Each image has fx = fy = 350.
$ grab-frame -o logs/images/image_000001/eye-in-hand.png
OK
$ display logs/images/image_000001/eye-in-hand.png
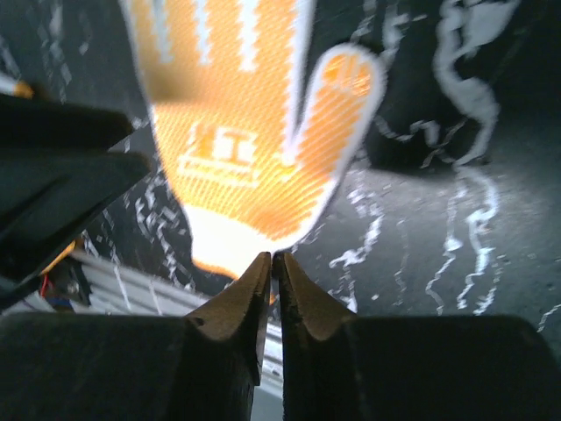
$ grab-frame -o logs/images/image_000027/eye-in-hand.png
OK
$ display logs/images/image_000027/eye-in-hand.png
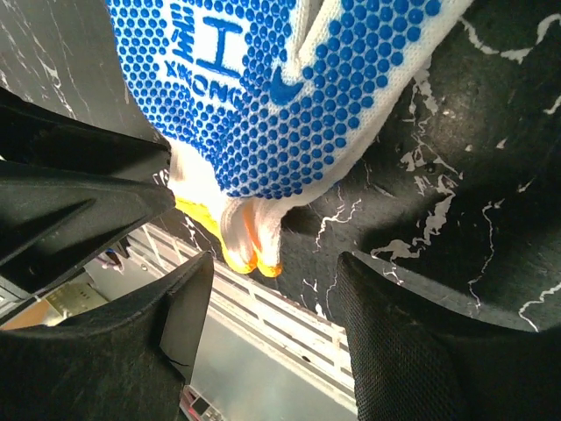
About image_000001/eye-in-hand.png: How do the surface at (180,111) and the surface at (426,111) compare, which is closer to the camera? surface at (426,111)
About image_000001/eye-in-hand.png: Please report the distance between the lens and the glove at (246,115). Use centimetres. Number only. 18.5
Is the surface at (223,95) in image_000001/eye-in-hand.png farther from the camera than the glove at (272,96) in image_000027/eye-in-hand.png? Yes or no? Yes.
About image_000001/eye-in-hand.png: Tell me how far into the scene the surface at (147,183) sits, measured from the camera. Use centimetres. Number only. 26.2
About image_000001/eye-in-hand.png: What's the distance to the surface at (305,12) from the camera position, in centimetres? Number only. 15.0
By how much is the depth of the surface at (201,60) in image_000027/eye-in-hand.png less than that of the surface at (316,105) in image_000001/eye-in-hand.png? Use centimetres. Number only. 3.9
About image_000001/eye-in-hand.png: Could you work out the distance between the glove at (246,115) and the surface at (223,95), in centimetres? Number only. 1.7
